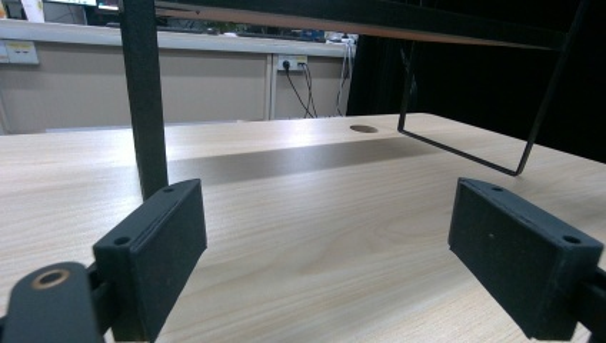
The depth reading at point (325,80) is 1782 mm.
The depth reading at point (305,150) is 345 mm.
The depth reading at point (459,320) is 142 mm.
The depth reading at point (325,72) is 1761 mm.
